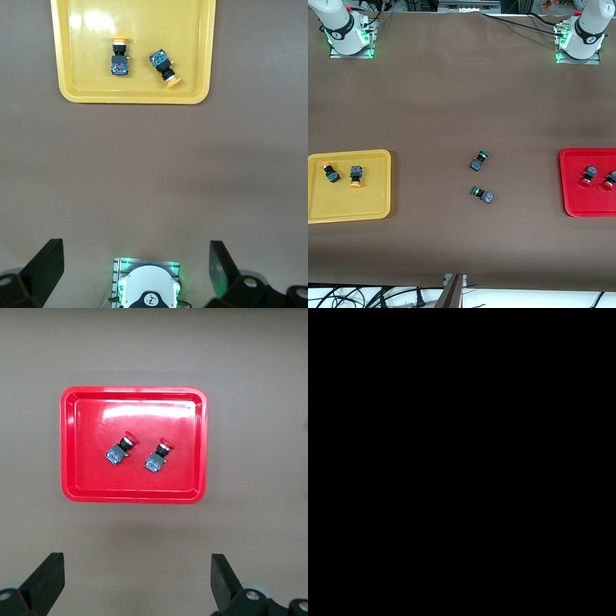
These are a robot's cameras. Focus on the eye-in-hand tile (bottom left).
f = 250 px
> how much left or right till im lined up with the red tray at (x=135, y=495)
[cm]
3.5 centimeters left
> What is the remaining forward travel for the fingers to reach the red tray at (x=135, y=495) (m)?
0.412 meters
